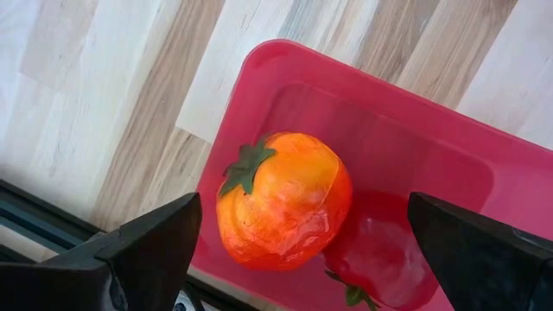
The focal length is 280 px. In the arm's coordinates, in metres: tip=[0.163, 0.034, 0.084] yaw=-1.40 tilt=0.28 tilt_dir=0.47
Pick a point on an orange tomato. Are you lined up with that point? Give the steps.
Orange tomato: pixel (285, 203)
Where the gripper would land: (305, 198)
Error right in the image ~ -0.010 m
Error up in the image ~ -0.002 m
Image right, in the arm's axes = (cos(yaw), sin(yaw)) = (cos(-1.40), sin(-1.40)) = (0.170, -0.985)
Image up, in the arm's axes = (-sin(yaw), cos(yaw)) = (0.985, 0.170)
Move = error right * image right + error up * image up = -0.010 * (0.170, -0.985) + (-0.002) * (0.985, 0.170) = (-0.004, 0.010) m
Goal = tip + move = (0.163, 0.034) + (-0.004, 0.010) = (0.159, 0.044) m
Distance to move = sqrt((-0.004)**2 + 0.010**2) = 0.011 m
Lined up (within 0.02 m)? 0.011 < 0.02, so yes
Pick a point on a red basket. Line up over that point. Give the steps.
Red basket: pixel (431, 156)
Where the gripper would land: (305, 198)
Error right in the image ~ 0.088 m
Error up in the image ~ 0.012 m
Image right, in the arm's axes = (cos(yaw), sin(yaw)) = (cos(-1.40), sin(-1.40)) = (0.170, -0.985)
Image up, in the arm's axes = (-sin(yaw), cos(yaw)) = (0.985, 0.170)
Move = error right * image right + error up * image up = 0.088 * (0.170, -0.985) + 0.012 * (0.985, 0.170) = (0.027, -0.085) m
Goal = tip + move = (0.163, 0.034) + (0.027, -0.085) = (0.190, -0.051) m
Distance to move = sqrt(0.027**2 + (-0.085)**2) = 0.089 m
Lined up before the move (within 0.02 m)? 0.089 >= 0.02, so no
